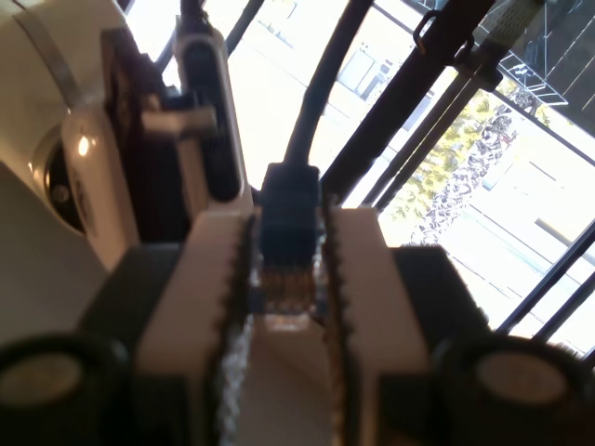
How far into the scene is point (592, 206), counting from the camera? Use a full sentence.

From the viewpoint of this photo, point (592, 206) is 2941 mm away.

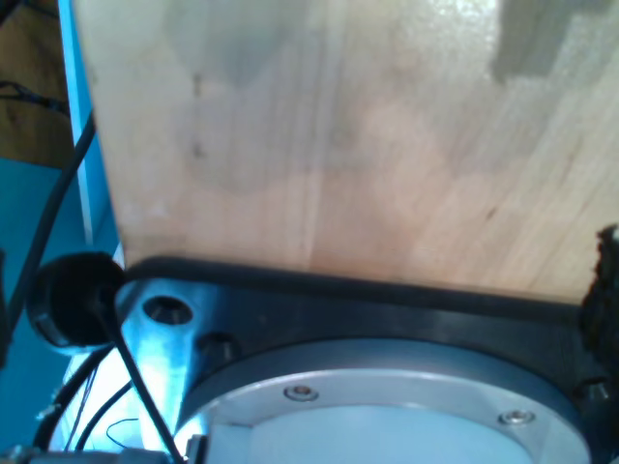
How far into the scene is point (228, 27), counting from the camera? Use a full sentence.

From the viewpoint of this photo, point (228, 27) is 94 mm away.

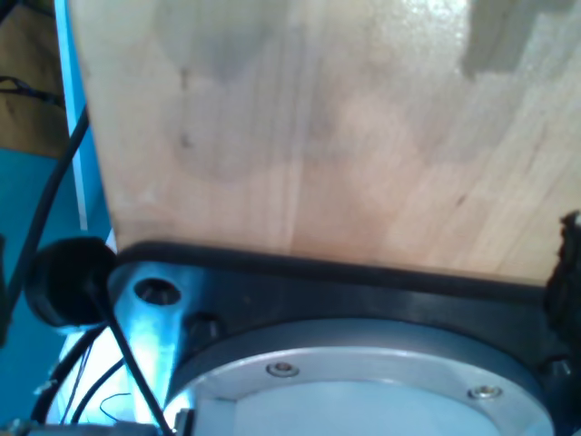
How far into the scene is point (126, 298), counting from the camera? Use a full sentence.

From the viewpoint of this photo, point (126, 298) is 144 mm away.

